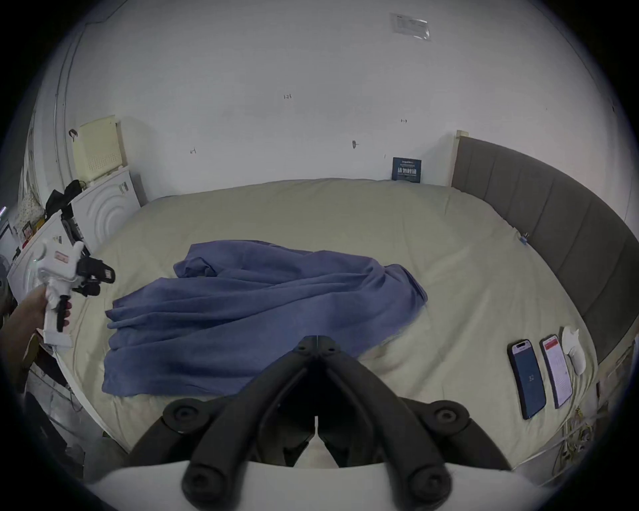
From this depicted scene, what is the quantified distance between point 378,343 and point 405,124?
105.7cm

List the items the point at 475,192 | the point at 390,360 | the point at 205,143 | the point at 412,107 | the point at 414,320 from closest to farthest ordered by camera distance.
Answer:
the point at 390,360
the point at 414,320
the point at 475,192
the point at 412,107
the point at 205,143

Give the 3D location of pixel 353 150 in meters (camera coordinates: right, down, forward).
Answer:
(0.180, -0.566, 0.905)

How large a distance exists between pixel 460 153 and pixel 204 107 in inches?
57.17

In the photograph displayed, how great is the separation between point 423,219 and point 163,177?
5.234 feet

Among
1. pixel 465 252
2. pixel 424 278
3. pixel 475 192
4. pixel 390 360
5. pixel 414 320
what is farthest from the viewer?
pixel 475 192

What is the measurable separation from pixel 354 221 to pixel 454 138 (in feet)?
2.982

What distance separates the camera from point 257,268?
31.9 cm

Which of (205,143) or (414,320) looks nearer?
(414,320)

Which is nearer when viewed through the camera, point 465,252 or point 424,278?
point 424,278

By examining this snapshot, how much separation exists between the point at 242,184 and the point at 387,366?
1147 mm

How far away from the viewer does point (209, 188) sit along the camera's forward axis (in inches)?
41.20

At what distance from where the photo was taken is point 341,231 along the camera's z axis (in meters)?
0.486

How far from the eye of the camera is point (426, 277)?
33.8cm

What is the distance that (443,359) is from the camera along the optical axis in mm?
211

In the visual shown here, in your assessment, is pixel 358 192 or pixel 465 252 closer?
pixel 465 252

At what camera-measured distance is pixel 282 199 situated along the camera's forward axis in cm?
71.2

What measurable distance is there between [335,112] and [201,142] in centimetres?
79.9

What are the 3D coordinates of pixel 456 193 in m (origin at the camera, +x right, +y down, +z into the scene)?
(0.655, -0.297, 0.719)

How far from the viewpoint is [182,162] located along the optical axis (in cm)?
93.3

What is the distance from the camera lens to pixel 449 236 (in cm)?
43.9

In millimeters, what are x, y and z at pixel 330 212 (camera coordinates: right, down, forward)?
(36, -139, 587)

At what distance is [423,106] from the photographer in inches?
27.47
